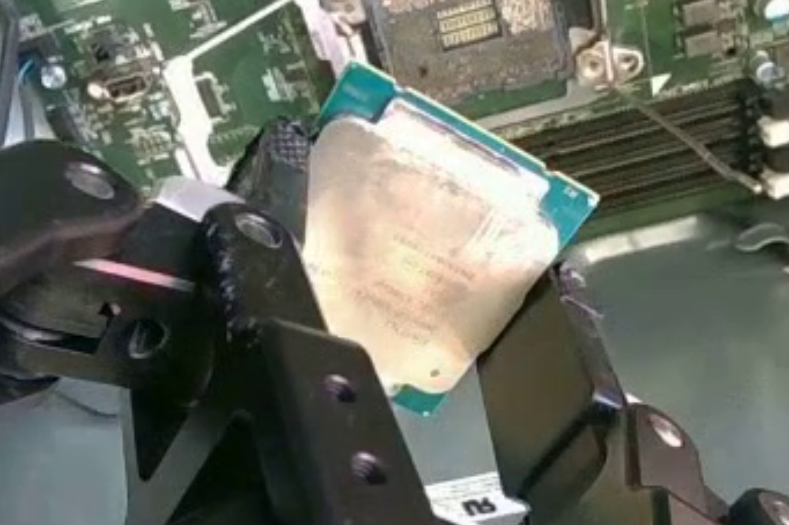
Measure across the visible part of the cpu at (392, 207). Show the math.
Real span ≈ 4.4 cm
Endpoints: (310, 135), (512, 312)
Apparent span = √((512 − 310)² + (312 − 135)²) = 269 px
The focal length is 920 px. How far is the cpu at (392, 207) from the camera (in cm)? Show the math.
Distance = focal length × real span / apparent span = 920 × 4.4 / 269 = 15.0 cm
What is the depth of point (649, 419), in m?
0.120
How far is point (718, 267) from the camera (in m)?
0.309
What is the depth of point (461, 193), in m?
0.140
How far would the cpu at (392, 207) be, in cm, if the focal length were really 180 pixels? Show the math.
Distance = focal length × real span / apparent span = 180 × 4.4 / 269 = 2.9 cm
